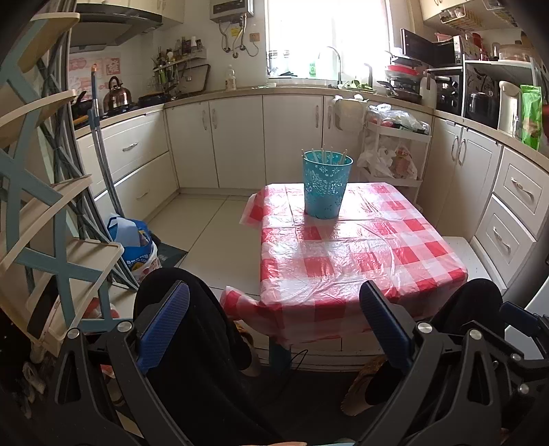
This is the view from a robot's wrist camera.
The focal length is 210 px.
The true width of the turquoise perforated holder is 0.111 meters.
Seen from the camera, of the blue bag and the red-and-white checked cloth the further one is the blue bag.
